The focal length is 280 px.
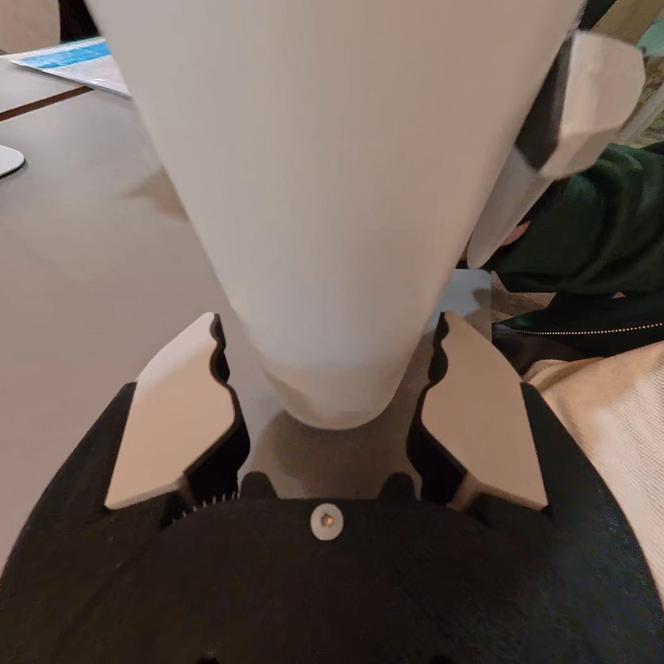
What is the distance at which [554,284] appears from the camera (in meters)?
0.247

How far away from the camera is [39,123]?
334 mm

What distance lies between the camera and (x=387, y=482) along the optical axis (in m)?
0.059

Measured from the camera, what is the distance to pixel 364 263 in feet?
0.208

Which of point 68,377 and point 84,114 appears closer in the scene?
point 68,377

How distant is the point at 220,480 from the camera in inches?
2.78

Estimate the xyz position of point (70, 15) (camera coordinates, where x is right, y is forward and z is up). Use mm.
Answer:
(-1478, 1572, 1784)

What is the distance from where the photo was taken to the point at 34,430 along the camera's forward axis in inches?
6.10

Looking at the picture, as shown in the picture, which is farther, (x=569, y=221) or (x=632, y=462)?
(x=569, y=221)

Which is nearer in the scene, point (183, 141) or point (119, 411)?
point (183, 141)

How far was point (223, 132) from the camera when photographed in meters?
0.045

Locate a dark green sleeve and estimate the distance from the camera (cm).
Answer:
[592, 233], 21.0 cm

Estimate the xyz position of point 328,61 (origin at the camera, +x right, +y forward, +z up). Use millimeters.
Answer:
(0, 37, 36)

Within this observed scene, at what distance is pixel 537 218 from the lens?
191 mm

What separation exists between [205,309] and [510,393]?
0.204 meters

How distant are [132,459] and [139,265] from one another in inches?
8.61

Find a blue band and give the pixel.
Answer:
[72,61]

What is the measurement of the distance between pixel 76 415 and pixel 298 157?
7.86 inches

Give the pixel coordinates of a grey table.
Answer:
(72,251)

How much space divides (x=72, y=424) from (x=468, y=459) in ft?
0.671
